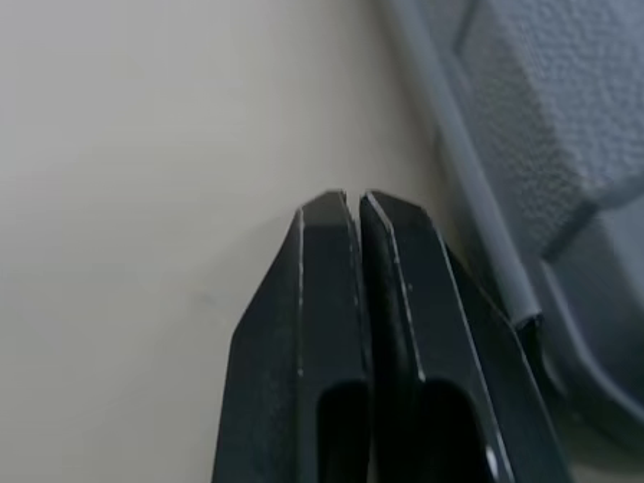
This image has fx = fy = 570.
Tell me the distance from the viewpoint to the spot at (180, 329).
Answer: Around 9.3 centimeters
Straight-line distance, the spot at (180, 329) to the spot at (240, 361)?
Answer: Around 3.4 centimeters
Compute the depth of the spot at (486, 35) in camera coordinates.
Answer: Around 7.6 centimeters
